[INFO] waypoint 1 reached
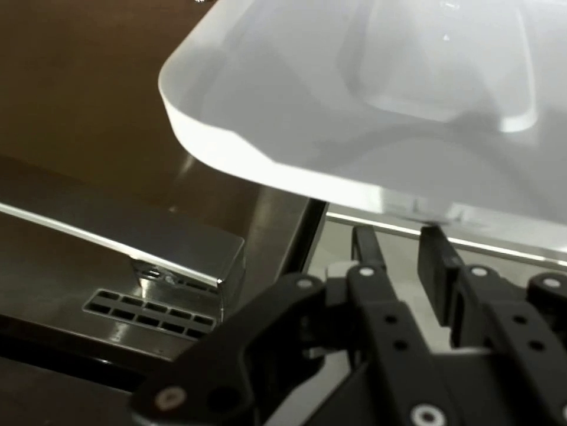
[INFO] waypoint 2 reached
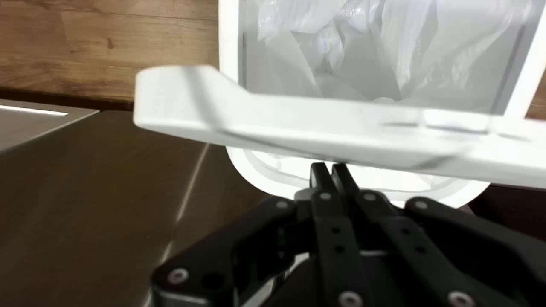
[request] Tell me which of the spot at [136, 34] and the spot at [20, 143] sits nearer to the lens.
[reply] the spot at [20, 143]
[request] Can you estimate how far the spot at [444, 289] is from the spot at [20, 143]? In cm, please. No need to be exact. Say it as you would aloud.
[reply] eighty-nine centimetres
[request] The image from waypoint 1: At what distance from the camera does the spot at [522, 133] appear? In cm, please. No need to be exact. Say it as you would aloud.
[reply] twenty-one centimetres
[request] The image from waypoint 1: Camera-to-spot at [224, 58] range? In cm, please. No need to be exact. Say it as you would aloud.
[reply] twenty-two centimetres
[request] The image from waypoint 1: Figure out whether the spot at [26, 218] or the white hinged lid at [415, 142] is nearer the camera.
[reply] the white hinged lid at [415, 142]
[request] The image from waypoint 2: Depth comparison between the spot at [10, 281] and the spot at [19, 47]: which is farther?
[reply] the spot at [19, 47]
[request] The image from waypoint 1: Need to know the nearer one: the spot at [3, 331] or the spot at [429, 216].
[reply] the spot at [429, 216]
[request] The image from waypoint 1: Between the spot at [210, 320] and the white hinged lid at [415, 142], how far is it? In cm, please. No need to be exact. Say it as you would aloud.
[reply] fifteen centimetres
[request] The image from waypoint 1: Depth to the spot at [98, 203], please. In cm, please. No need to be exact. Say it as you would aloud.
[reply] twenty-six centimetres
